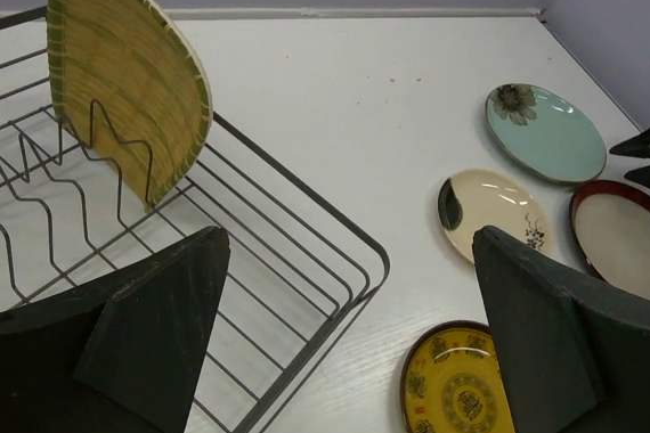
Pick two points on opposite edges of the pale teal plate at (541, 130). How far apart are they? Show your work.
True size ≈ 19.5 cm
Edges: (488, 98), (602, 169)
Size in the image = √((602 − 488)² + (169 − 98)²) = 134 px
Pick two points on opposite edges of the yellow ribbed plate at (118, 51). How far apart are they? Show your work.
True size ≈ 16.6 cm
Edges: (48, 1), (198, 153)
Size in the image = √((198 − 48)² + (153 − 1)²) = 214 px
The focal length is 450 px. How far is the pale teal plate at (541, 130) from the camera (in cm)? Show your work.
Depth = focal length × true size ÷ size in the image = 450 × 19.5 ÷ 134 = 65.5 cm
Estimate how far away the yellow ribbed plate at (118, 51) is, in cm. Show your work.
Depth = focal length × true size ÷ size in the image = 450 × 16.6 ÷ 214 = 34.9 cm
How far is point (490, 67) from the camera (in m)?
0.756
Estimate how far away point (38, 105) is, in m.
0.469
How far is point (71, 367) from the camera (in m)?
0.070
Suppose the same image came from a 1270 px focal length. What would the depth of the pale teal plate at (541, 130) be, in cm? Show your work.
Depth = focal length × true size ÷ size in the image = 1270 × 19.5 ÷ 134 = 184.8 cm
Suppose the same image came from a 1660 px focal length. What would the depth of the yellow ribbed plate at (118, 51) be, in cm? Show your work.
Depth = focal length × true size ÷ size in the image = 1660 × 16.6 ÷ 214 = 128.8 cm
